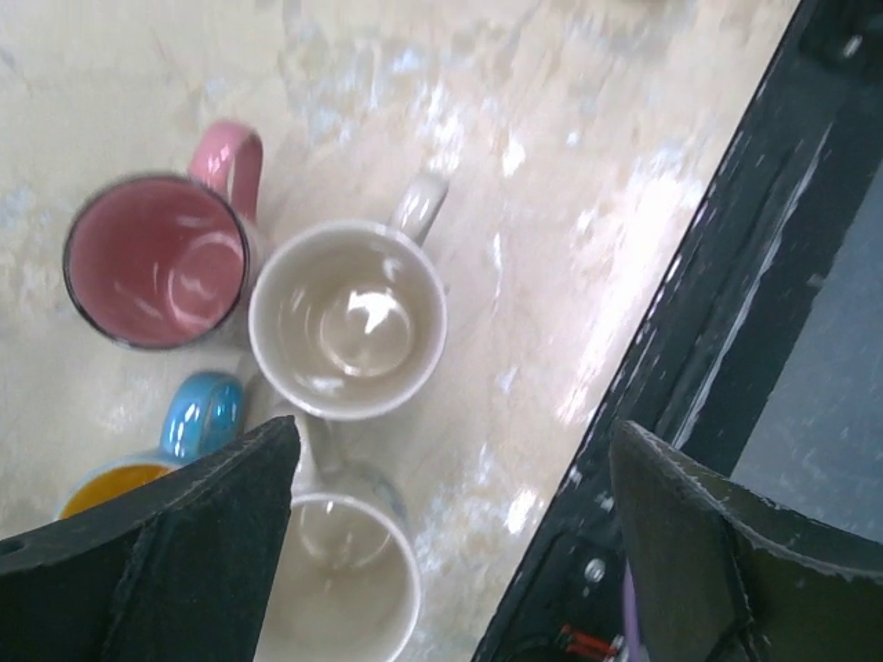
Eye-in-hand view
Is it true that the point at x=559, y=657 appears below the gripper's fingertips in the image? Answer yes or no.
yes
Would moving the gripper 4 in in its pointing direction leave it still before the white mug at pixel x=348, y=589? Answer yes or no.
no
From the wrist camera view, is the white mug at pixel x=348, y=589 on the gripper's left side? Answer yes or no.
yes
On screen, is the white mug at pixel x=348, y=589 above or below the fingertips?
below
